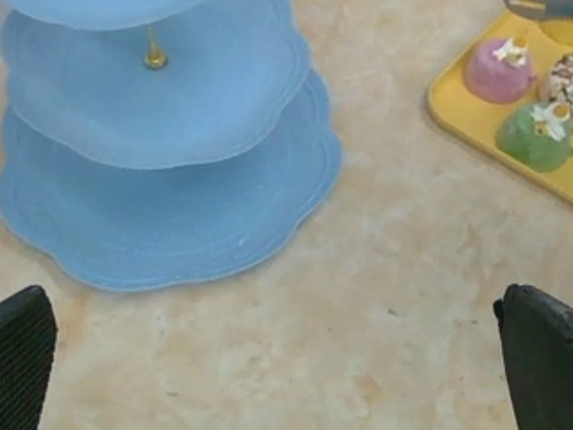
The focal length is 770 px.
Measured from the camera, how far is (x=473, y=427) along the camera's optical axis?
0.49 meters

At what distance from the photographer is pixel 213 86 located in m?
0.51

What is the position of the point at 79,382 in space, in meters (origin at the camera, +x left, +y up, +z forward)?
(0.135, -0.109, 0.501)

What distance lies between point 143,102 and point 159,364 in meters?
0.17

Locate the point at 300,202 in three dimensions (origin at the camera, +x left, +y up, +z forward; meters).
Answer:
(-0.010, 0.009, 0.566)

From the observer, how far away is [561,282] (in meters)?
0.55

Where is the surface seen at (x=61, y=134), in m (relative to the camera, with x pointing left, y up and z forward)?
(0.137, 0.049, 0.467)

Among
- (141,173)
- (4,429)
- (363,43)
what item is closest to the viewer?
(4,429)

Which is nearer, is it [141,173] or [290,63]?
[290,63]

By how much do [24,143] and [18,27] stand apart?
0.11m

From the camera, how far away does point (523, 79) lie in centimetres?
62.5

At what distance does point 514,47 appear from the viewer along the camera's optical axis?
626 millimetres

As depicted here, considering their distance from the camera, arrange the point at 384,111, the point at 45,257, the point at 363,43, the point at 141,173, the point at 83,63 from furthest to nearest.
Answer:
the point at 363,43 > the point at 384,111 > the point at 141,173 > the point at 45,257 > the point at 83,63

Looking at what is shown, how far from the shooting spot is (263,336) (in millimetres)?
520

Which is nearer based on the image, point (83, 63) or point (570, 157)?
point (83, 63)

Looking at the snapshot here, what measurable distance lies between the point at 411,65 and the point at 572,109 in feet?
0.46

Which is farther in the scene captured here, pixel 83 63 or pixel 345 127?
pixel 345 127

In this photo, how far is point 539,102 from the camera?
0.64 m

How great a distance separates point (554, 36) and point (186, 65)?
0.35 meters

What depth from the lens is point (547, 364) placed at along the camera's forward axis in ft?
0.41

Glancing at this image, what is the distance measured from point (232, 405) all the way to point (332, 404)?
0.06 meters

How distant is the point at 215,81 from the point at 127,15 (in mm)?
120

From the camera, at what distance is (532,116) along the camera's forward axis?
58.7 centimetres
